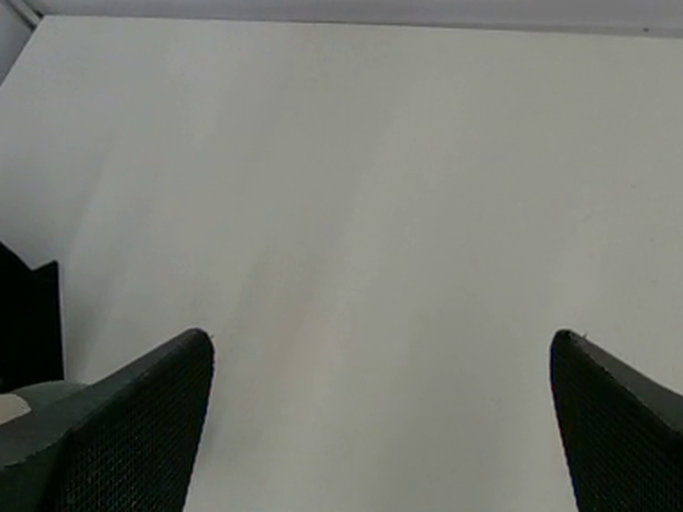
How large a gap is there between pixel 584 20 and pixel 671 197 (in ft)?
0.730

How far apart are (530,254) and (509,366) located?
0.337 ft

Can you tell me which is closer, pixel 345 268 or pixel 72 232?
pixel 345 268

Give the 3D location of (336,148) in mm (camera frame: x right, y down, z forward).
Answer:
(-5, -110, 724)

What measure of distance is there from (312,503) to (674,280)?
13.62 inches

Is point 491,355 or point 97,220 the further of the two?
point 97,220

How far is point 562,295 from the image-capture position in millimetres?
575

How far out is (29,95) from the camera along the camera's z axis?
36.53 inches

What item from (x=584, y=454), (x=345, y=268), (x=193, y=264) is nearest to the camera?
(x=584, y=454)

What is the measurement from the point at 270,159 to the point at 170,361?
2.086 ft

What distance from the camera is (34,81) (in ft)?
3.080

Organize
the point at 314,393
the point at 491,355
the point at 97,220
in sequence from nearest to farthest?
the point at 491,355, the point at 314,393, the point at 97,220

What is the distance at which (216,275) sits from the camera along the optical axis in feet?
2.299

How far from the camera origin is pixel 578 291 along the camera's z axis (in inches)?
22.53

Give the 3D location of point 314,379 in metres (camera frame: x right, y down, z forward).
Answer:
(-0.023, 0.108, 0.616)

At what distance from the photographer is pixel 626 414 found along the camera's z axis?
10.1 cm

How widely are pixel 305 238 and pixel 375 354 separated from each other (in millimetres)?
144

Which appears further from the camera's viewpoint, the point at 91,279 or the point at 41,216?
the point at 41,216

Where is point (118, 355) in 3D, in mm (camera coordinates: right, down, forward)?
(-218, 98, 698)

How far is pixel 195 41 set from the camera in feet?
2.855

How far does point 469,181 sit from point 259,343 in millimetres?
248

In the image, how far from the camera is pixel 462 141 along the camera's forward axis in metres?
0.677

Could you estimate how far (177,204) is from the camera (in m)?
0.760
